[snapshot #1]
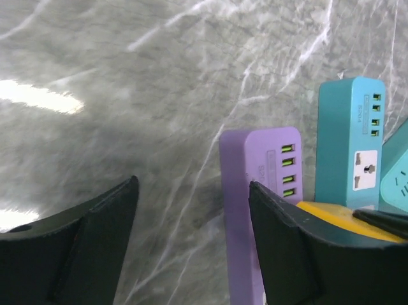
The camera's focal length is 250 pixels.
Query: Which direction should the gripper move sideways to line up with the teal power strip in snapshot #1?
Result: right
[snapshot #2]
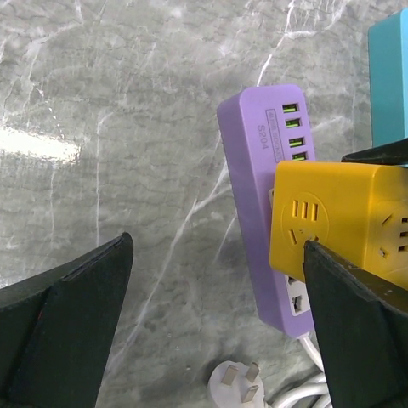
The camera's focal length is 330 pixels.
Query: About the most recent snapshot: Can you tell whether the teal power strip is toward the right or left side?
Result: right
